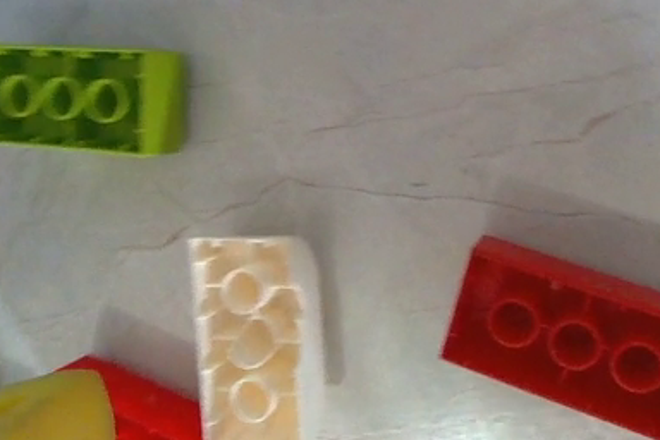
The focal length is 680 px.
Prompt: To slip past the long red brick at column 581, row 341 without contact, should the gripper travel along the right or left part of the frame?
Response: Left.

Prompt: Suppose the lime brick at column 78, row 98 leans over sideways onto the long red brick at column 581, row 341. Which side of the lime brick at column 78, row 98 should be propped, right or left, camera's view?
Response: Right.

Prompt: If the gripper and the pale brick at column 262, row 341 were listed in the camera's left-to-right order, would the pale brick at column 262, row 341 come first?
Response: Yes.

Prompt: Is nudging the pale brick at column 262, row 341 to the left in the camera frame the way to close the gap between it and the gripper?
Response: No.

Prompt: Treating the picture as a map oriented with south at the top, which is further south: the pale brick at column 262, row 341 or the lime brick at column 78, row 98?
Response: The lime brick.

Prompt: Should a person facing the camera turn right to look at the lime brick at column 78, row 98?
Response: Yes.

